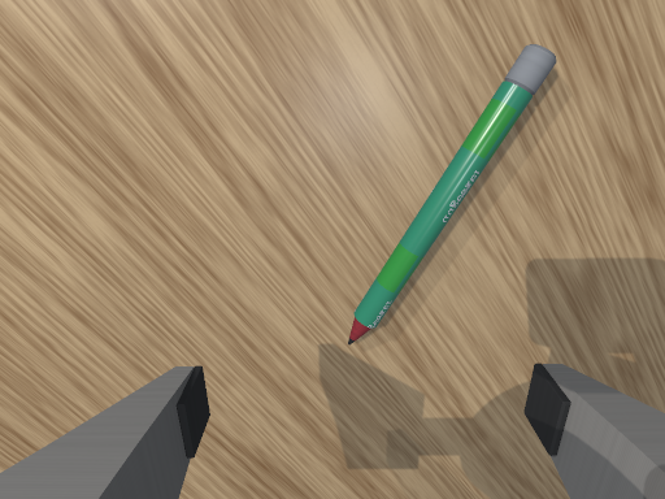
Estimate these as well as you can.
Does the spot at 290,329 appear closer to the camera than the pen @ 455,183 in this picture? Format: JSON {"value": false}
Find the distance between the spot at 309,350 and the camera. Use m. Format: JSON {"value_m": 0.171}
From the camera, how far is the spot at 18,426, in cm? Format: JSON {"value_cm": 19.0}
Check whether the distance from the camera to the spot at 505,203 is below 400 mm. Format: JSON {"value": true}
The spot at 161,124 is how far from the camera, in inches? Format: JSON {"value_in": 5.3}
